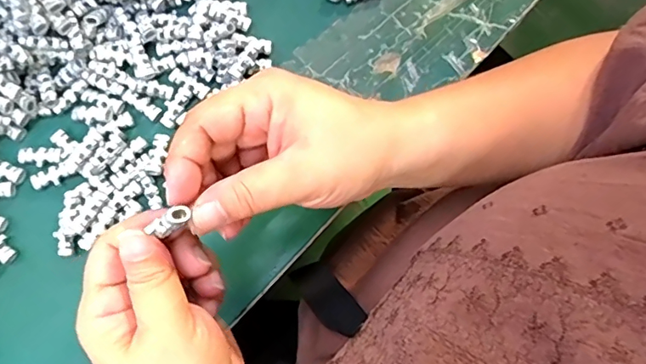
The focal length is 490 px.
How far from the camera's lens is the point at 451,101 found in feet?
0.86

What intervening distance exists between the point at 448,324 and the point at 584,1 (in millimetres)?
1148

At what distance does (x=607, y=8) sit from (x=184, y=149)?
1.21m

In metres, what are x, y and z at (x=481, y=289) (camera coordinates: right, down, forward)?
(0.069, 0.047, 0.216)

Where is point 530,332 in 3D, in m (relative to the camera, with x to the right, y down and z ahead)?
(0.081, 0.059, 0.193)

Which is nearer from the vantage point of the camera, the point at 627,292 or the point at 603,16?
the point at 627,292

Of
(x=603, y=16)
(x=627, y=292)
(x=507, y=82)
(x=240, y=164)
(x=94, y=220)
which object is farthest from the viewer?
(x=603, y=16)

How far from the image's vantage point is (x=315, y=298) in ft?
1.17

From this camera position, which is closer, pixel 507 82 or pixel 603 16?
pixel 507 82

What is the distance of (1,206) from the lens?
1.121 ft

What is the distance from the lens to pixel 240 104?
0.726ft

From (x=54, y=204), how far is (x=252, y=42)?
179 millimetres

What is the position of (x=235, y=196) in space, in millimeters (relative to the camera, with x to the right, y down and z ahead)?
(-39, 6, 222)

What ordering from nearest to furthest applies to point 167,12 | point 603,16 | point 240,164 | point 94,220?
1. point 240,164
2. point 94,220
3. point 167,12
4. point 603,16

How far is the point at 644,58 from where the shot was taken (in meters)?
0.26

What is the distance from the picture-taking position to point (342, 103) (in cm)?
23.5

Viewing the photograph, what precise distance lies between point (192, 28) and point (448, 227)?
0.23 m

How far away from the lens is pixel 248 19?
14.33 inches

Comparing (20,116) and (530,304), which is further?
(20,116)

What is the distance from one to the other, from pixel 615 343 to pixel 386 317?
0.10 metres

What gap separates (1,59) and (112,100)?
2.85 inches

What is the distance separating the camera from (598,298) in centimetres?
18.3

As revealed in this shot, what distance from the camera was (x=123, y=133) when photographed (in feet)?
1.14
